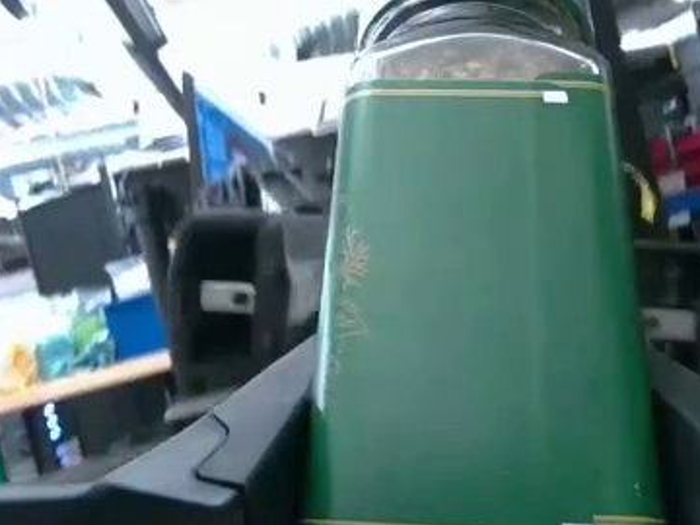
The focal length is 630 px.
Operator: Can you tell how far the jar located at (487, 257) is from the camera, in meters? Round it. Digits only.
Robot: 0.09
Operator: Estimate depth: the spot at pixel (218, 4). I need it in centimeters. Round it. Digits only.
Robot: 383
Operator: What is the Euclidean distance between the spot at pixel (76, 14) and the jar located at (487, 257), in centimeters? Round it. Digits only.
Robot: 442
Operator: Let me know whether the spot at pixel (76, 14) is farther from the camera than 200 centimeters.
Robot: Yes
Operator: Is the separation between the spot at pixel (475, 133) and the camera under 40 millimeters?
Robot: No
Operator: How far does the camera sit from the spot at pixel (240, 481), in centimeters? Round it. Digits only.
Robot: 6
